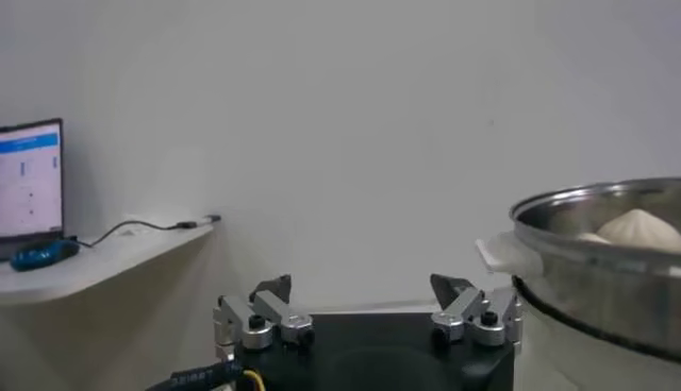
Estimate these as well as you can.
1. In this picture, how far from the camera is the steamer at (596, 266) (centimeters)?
24.0 centimetres
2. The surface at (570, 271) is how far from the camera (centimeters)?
25.9 centimetres
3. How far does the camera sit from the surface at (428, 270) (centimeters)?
66.7 centimetres
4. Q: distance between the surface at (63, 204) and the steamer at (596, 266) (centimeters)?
90.2 centimetres
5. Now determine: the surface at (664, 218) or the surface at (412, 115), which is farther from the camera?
the surface at (412, 115)
